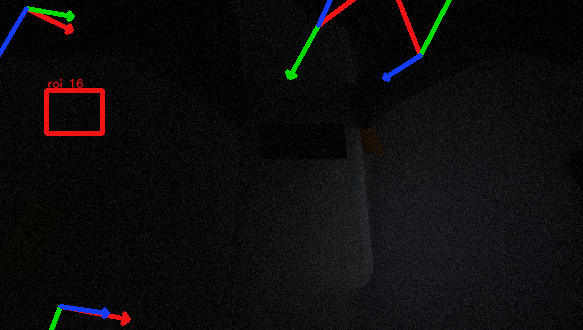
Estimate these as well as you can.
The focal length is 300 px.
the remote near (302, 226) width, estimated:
5 centimetres
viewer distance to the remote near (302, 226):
11 centimetres
